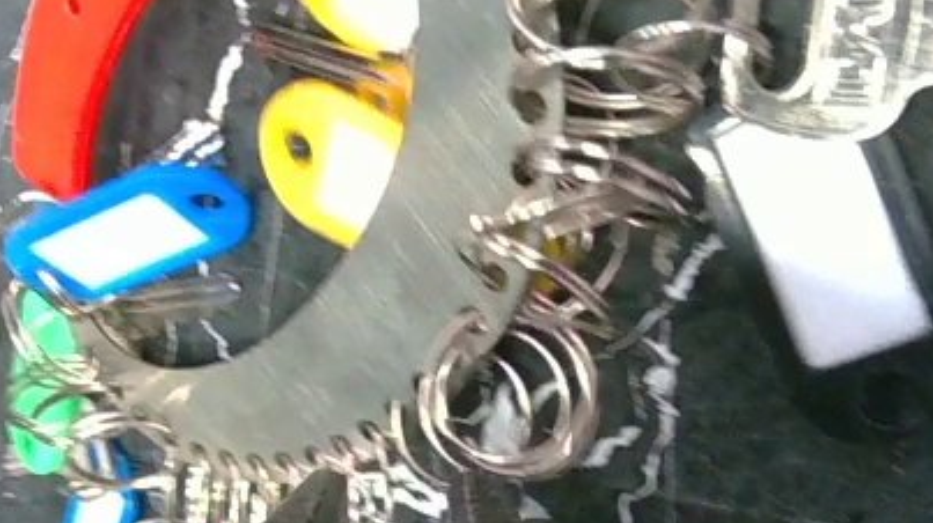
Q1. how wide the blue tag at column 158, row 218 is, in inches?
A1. about 0.8 in

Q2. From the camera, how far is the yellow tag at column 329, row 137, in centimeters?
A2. about 14.9 cm

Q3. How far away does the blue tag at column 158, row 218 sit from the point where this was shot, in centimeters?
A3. about 17.3 cm

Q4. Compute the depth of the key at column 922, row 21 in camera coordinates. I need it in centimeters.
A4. about 10.3 cm

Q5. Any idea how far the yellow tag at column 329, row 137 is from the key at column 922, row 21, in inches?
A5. about 3.2 in

